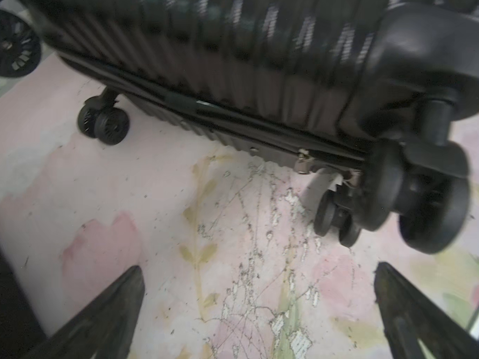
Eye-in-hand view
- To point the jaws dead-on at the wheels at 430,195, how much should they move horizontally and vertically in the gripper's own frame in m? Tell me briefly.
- About 0.080 m right and 0.018 m up.
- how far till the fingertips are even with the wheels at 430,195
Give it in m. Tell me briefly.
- Around 0.027 m to go.
